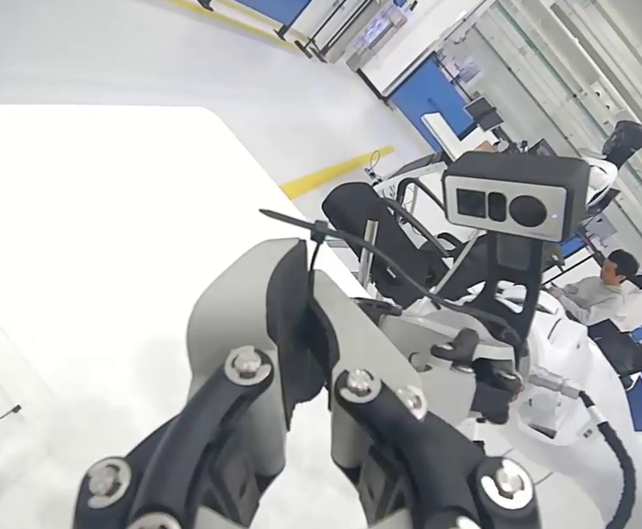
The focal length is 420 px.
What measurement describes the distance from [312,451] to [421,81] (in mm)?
5974

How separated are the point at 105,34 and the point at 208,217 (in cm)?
188.4

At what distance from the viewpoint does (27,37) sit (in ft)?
4.744

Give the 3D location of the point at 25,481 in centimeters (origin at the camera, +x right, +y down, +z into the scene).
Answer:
(-17.9, 13.2, 23.4)

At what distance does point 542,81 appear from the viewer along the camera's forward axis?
17.695ft

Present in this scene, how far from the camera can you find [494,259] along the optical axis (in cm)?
24.7

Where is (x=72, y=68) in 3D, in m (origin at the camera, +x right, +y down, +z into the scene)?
(-0.966, -0.763, 1.542)

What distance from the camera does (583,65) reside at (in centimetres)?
514.7

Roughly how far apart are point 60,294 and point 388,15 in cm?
550.2

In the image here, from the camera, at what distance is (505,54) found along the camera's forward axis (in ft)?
17.879

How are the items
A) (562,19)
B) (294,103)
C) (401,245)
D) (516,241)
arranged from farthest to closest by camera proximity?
1. (562,19)
2. (294,103)
3. (401,245)
4. (516,241)

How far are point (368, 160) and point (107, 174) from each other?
11.869 ft

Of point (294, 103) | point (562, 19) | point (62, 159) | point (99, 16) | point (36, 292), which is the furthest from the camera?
point (562, 19)

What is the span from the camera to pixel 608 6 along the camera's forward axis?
4.704 meters

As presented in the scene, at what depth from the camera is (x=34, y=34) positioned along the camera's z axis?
58.45 inches

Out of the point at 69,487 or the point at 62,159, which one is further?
the point at 62,159

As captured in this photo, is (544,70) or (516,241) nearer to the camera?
(516,241)

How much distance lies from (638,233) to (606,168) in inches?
158.43

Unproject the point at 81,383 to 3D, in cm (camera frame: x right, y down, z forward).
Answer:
(-17.7, 8.8, 29.4)

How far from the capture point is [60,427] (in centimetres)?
26.5

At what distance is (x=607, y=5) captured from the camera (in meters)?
4.704

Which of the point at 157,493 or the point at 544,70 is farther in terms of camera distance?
the point at 544,70

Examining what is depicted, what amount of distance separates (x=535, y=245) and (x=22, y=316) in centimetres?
34.4
